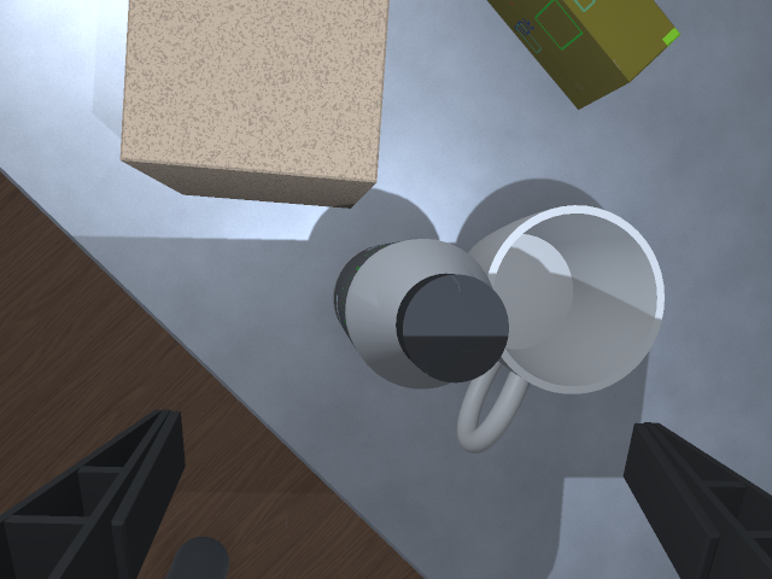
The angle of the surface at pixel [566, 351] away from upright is 6 degrees.
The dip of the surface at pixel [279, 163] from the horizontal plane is 0 degrees.
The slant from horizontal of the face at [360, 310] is 67 degrees.
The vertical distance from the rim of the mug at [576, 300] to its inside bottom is 7.2 cm.
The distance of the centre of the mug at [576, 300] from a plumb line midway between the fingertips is 9.4 cm.
